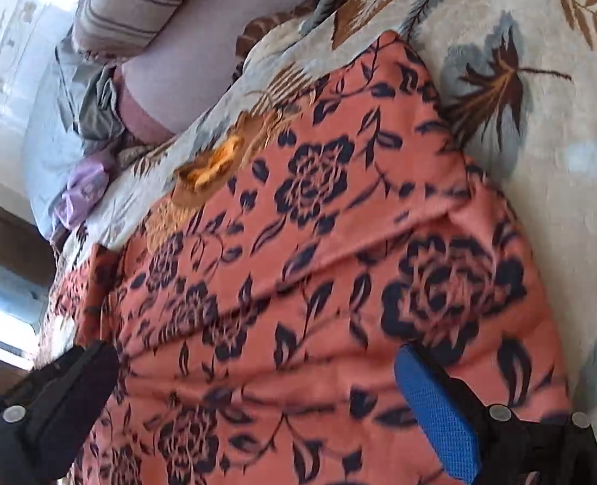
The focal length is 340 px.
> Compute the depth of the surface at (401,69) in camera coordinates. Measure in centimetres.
22.5 centimetres
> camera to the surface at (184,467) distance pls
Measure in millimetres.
192 millimetres
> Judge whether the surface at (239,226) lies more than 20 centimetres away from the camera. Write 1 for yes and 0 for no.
1
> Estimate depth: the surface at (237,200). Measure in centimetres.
30.5 centimetres
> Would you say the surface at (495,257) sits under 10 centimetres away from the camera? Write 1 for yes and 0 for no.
0
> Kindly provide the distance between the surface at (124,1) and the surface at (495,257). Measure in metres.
0.562 metres
